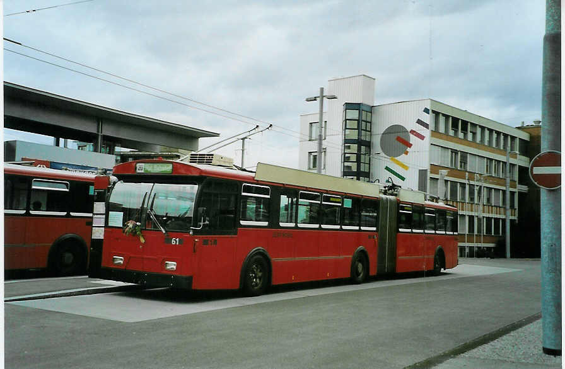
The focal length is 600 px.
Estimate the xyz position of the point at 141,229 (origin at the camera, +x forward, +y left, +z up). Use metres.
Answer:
(12.30, 2.88, -0.92)

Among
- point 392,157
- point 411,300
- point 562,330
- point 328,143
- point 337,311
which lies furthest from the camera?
point 328,143

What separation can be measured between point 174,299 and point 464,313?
5.94 m

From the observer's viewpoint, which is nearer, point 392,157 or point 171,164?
point 171,164

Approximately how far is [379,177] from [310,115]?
12.5 meters

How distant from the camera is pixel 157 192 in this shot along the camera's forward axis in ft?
40.5

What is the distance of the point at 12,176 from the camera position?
48.1ft

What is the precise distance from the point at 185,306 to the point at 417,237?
39.8 ft

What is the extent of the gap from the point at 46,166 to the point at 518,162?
54.7 meters

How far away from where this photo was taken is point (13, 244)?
14523 millimetres

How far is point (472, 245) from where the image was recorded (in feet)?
184

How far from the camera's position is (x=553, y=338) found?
782cm

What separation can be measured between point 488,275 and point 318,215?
1181 cm

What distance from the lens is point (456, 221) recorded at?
82.0ft

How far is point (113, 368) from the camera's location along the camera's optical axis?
255 inches

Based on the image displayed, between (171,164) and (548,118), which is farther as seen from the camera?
(171,164)

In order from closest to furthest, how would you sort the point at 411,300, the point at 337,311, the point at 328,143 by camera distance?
the point at 337,311 < the point at 411,300 < the point at 328,143

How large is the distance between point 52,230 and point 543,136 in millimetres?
12010

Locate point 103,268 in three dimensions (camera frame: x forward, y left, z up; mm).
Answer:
(12695, 3781, -1774)

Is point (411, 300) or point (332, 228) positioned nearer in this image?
point (411, 300)

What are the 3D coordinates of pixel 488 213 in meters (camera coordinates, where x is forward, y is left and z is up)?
(59.56, -20.36, -2.84)

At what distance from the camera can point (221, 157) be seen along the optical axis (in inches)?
523

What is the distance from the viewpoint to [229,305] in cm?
1199
